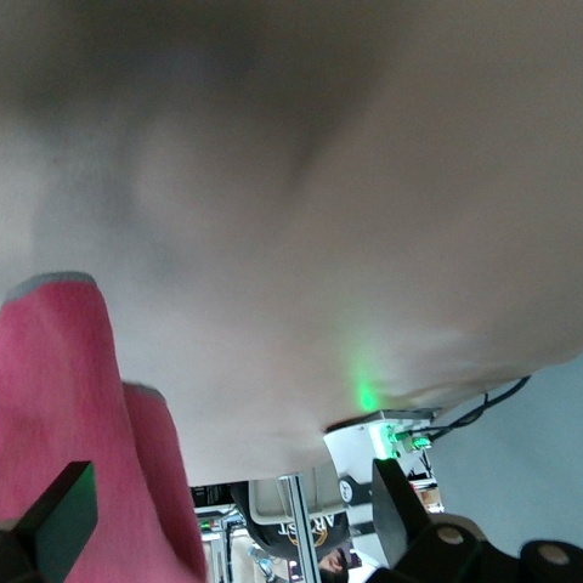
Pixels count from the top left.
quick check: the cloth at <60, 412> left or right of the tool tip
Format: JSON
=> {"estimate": "left"}
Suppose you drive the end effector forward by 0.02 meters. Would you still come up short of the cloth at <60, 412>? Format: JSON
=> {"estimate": true}
